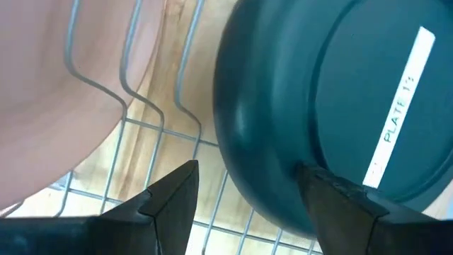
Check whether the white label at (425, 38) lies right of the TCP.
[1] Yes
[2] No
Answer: 1
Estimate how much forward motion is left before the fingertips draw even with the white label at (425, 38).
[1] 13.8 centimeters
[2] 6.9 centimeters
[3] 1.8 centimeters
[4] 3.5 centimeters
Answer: 4
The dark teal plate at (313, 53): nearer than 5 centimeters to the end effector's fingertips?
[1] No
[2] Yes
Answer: 1
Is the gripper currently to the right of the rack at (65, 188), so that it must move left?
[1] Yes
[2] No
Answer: 1
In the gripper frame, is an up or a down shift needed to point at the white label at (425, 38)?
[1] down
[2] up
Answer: 2
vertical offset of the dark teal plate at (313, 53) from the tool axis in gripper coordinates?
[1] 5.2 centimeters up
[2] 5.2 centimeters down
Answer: 1
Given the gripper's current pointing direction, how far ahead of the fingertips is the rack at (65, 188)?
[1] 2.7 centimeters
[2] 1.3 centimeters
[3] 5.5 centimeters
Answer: 3
